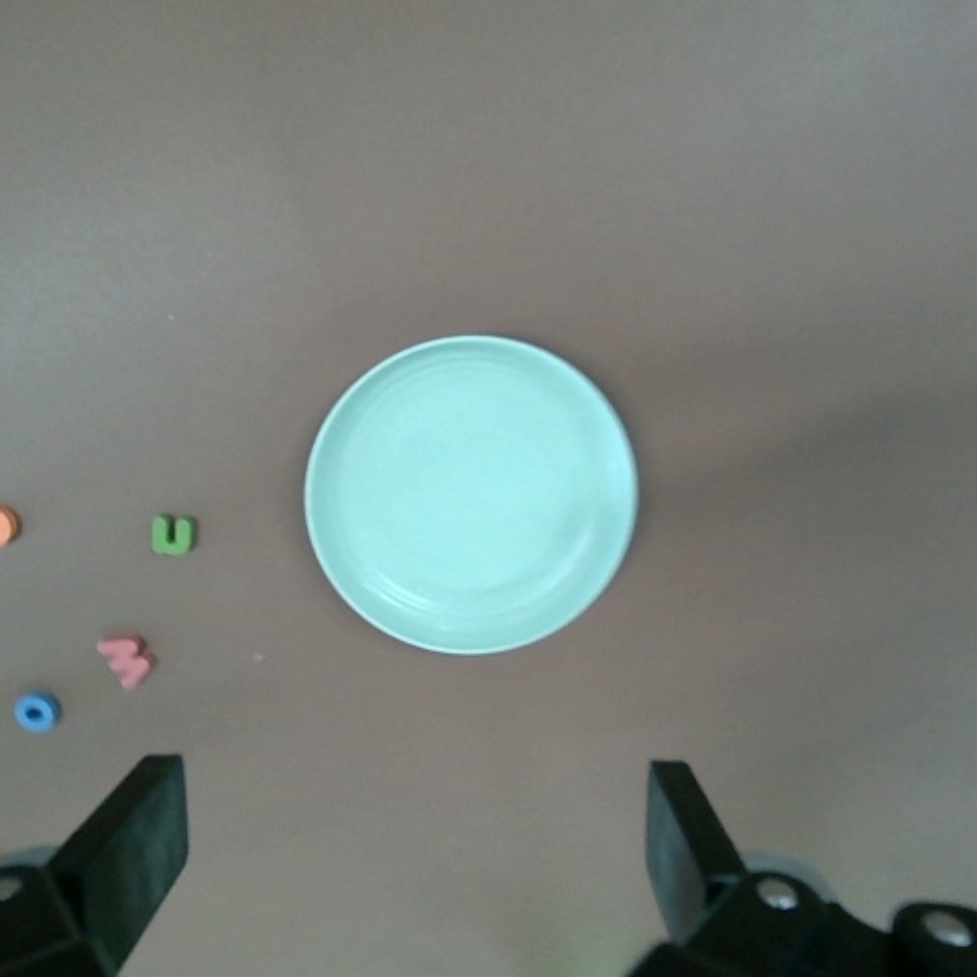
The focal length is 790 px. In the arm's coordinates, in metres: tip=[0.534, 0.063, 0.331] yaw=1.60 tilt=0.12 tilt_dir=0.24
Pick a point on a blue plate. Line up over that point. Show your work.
Blue plate: pixel (473, 493)
Spot straight below the gripper: (437, 464)
Offset right in the picture ≈ 0.021 m
Offset up in the picture ≈ -0.020 m
Picture right, in the arm's axes = (cos(yaw), sin(yaw)) = (cos(1.60), sin(1.60)) = (-0.029, 1.000)
Picture up, in the arm's axes = (-sin(yaw), cos(yaw)) = (-1.000, -0.029)
Move = offset right × picture right + offset up × picture up = 0.021 × (-0.029, 1.000) + (-0.020) × (-1.000, -0.029) = (0.019, 0.022) m
Goal = tip + move = (0.534, 0.063) + (0.019, 0.022) = (0.553, 0.085) m
Distance to move = √(0.019² + 0.022²) = 0.029 m
Already lined up (within 0.02 m)? 0.029 ≥ 0.02, so no
